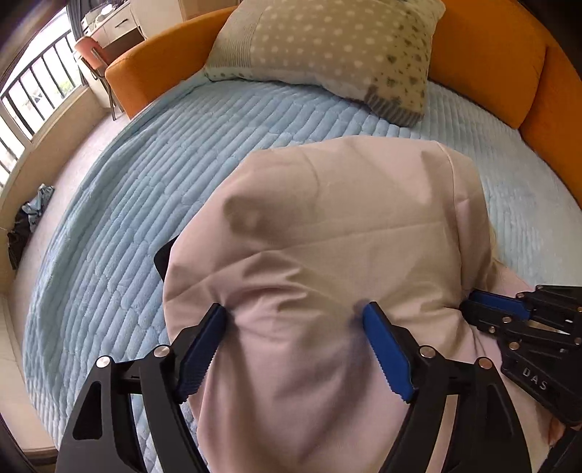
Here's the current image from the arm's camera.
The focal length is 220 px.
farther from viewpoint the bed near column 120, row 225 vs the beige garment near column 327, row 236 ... The bed.
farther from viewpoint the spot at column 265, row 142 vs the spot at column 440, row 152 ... The spot at column 265, row 142.
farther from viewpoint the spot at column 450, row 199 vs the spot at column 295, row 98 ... The spot at column 295, row 98.
